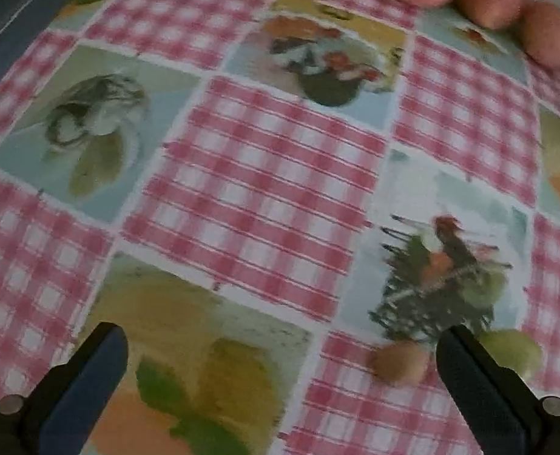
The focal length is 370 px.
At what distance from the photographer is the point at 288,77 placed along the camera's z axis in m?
0.231

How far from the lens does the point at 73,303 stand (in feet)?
0.561

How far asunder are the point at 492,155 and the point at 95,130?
265 millimetres

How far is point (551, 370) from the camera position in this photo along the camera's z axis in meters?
0.183

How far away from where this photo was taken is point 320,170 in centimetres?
21.2

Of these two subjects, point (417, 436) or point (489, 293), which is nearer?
point (417, 436)

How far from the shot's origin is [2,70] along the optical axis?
0.708ft

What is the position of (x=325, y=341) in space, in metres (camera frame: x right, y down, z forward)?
(0.023, 0.057, 0.180)

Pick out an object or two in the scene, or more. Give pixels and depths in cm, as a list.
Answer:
- cloth (261, 184): 20.5 cm

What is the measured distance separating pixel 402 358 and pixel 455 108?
0.180 metres

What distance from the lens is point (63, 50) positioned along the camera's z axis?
0.225m

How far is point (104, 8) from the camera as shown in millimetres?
243

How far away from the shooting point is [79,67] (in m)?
0.221

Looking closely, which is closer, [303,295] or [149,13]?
[303,295]

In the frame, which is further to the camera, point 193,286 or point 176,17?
point 176,17

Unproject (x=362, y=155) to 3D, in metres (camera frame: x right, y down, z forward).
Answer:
(0.050, -0.043, 0.218)

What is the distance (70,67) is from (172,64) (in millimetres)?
79

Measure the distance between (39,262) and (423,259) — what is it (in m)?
0.216
